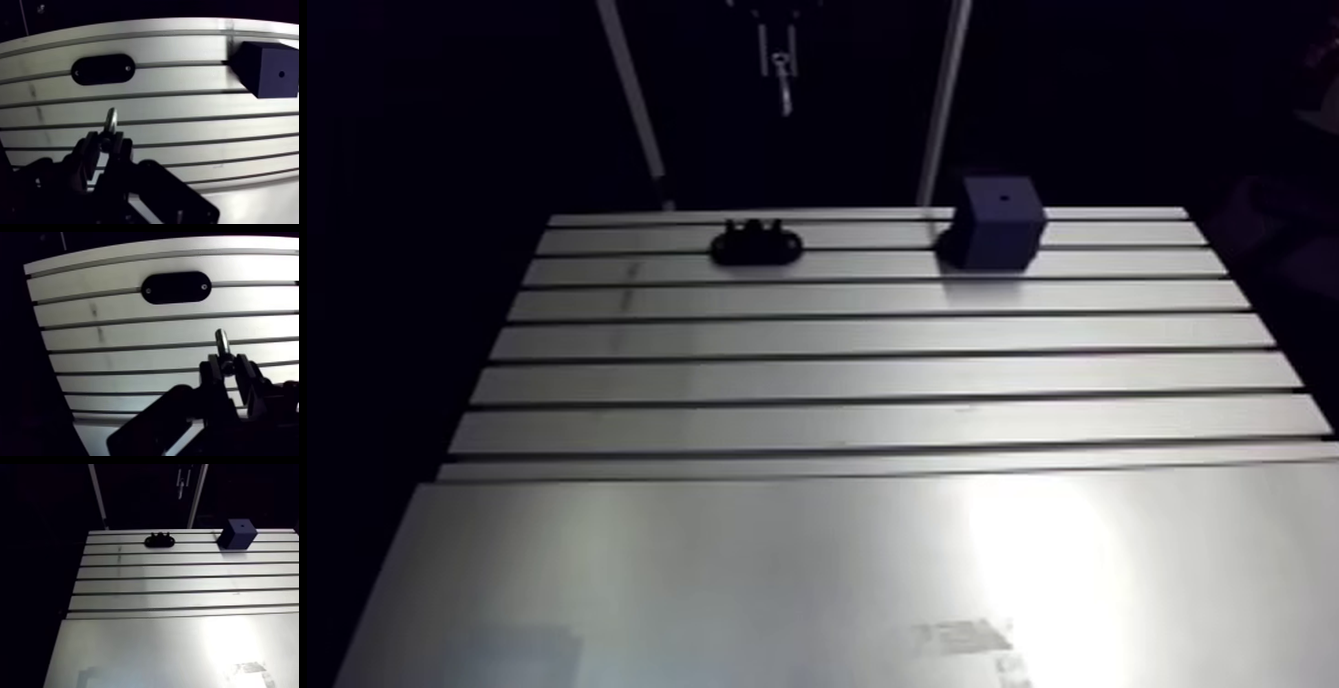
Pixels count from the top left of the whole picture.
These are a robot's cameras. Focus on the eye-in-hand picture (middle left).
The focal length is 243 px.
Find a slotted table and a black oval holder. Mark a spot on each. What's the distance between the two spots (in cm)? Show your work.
Slotted table: at (139, 345), depth ≈ 41.1 cm
Black oval holder: at (176, 287), depth ≈ 34.7 cm
Gap in the image plane ≈ 10.8 cm
Depth gap = 41.1 − 34.7 = 6.4 cm
Distance = √(gap in the image plane² + depth gap²) = √(10.8² + 6.4²) = 12.6 cm
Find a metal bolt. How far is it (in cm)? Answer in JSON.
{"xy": [222, 343], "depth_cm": 19.0}
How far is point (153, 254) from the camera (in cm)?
34.3
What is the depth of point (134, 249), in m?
0.33
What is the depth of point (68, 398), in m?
0.47
